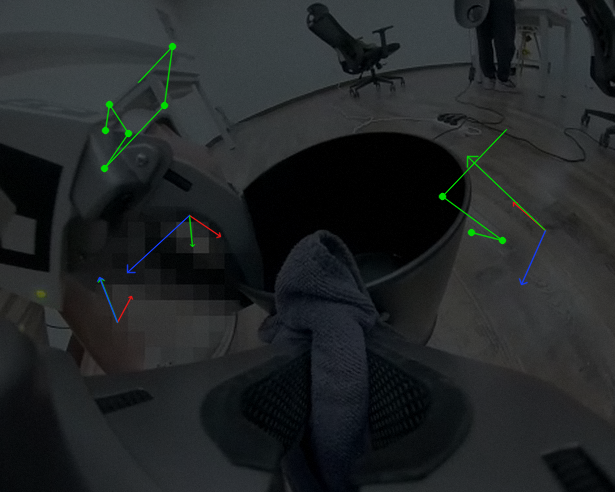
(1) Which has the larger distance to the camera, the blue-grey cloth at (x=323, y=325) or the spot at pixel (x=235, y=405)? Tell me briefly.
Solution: The blue-grey cloth at (x=323, y=325) is deeper.
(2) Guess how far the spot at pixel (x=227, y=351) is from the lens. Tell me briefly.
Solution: 38.2 centimetres, roughly.
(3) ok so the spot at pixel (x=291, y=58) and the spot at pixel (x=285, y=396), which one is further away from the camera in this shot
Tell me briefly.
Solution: Looks like the spot at pixel (x=291, y=58).
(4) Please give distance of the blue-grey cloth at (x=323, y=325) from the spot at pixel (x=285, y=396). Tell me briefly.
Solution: They're about 3.4 centimetres apart.
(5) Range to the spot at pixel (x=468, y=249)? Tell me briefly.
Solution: It's 31.6 centimetres away.
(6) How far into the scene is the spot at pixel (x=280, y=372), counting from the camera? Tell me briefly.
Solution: Close to 7.2 centimetres.
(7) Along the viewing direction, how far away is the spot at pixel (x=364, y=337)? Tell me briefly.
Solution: It's 8.9 centimetres away.
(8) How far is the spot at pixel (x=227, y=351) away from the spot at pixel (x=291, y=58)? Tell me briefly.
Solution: They're about 366.1 centimetres apart.
